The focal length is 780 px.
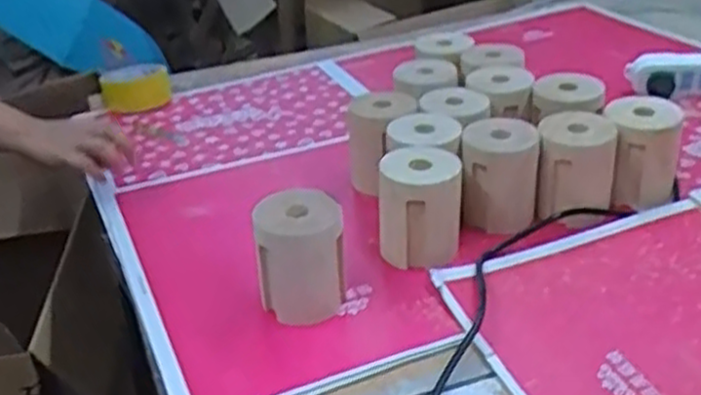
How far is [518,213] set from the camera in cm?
80.9

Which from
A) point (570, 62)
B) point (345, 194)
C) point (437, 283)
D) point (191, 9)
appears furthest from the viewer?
point (191, 9)

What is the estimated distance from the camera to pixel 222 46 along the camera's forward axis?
252.4 centimetres

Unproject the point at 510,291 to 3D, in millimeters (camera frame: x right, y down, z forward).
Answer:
(151, 88, 738)

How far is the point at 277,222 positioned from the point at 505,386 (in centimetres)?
23.5

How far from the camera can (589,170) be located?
802mm

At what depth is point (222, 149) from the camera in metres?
1.032

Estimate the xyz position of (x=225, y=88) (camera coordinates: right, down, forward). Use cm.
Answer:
(-18.6, -16.3, 117.1)

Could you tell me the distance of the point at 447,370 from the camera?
25.60 inches

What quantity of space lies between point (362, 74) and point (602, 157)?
0.559m

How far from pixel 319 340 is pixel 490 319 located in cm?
15.5

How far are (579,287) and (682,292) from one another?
0.093 metres

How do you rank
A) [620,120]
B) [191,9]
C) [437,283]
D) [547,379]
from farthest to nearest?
[191,9], [620,120], [437,283], [547,379]

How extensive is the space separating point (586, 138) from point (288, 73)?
54.0cm

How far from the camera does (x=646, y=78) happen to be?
3.406 feet

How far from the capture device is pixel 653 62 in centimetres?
103.0

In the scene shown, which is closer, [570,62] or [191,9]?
[570,62]

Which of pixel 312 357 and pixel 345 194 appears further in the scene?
pixel 345 194

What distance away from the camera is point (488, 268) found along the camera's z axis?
759 mm

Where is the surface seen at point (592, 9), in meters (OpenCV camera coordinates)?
(0.433, -0.337, 1.404)

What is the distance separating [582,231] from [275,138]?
43.0 cm

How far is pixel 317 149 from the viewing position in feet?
3.338

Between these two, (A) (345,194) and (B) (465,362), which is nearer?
(B) (465,362)
